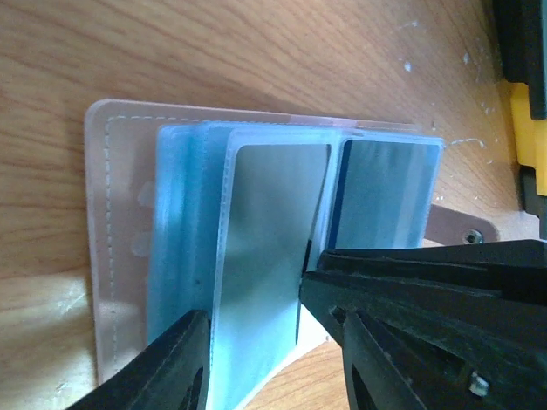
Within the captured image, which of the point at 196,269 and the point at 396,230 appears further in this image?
the point at 396,230

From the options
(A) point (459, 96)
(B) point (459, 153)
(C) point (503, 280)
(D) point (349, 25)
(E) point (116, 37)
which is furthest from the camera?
(B) point (459, 153)

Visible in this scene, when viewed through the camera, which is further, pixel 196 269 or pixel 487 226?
pixel 487 226

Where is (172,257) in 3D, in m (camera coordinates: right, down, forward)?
(-0.025, 0.013, 0.086)

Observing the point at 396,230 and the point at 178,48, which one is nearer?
the point at 178,48

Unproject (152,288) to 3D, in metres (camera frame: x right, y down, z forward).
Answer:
(-0.031, 0.021, 0.087)

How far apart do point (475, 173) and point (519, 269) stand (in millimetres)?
186

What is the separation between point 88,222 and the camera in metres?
0.08

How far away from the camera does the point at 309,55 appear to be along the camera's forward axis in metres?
0.12

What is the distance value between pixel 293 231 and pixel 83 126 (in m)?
0.07

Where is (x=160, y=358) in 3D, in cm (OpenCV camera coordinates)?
(-2.2, 2.9, 6.5)

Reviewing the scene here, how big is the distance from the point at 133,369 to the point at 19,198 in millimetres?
43

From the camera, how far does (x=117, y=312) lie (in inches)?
3.58

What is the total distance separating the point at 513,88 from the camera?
0.27 m

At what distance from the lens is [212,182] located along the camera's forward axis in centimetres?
8.3

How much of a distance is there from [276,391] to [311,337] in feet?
0.09

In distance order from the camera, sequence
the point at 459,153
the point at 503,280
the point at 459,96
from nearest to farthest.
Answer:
1. the point at 503,280
2. the point at 459,96
3. the point at 459,153

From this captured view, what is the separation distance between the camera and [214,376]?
4.05 inches

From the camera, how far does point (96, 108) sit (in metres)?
0.07

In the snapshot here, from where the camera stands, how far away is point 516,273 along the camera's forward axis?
0.10 metres

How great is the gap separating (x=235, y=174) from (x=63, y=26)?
48 mm

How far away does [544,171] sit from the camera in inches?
11.34

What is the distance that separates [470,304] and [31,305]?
0.11 meters
